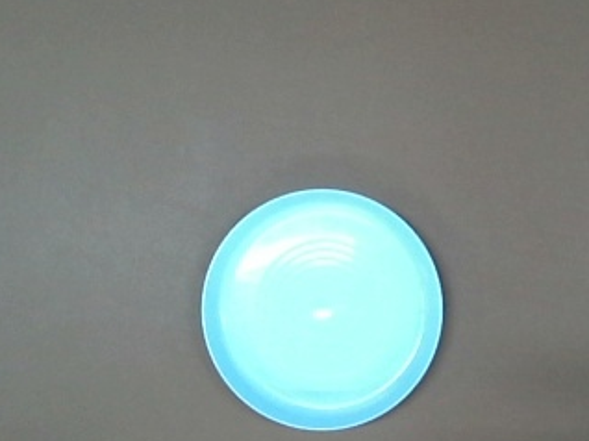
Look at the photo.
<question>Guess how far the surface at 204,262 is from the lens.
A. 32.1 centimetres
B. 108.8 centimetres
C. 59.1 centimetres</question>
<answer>C</answer>
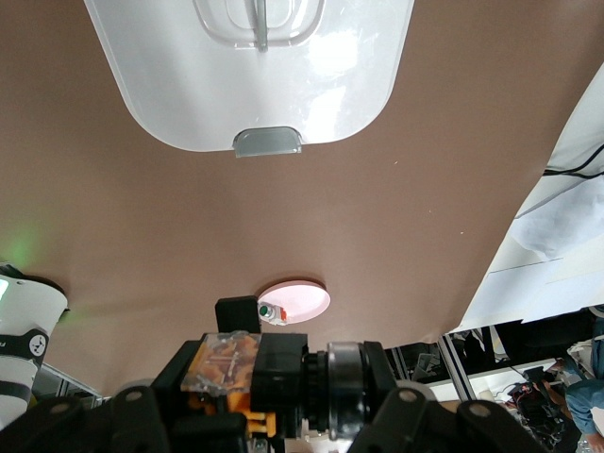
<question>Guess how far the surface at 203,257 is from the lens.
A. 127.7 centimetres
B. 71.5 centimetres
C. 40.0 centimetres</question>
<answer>B</answer>
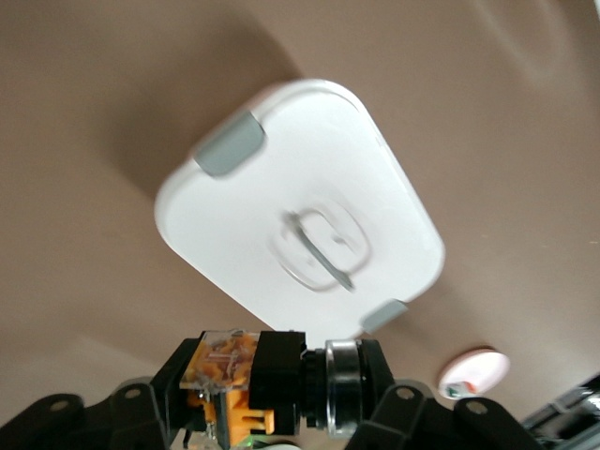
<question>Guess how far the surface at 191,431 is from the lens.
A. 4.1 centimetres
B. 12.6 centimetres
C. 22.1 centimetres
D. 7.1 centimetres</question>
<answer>B</answer>
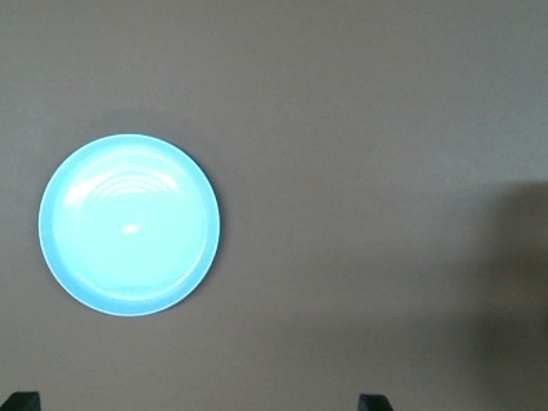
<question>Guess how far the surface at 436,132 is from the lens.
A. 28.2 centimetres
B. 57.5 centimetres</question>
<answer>B</answer>
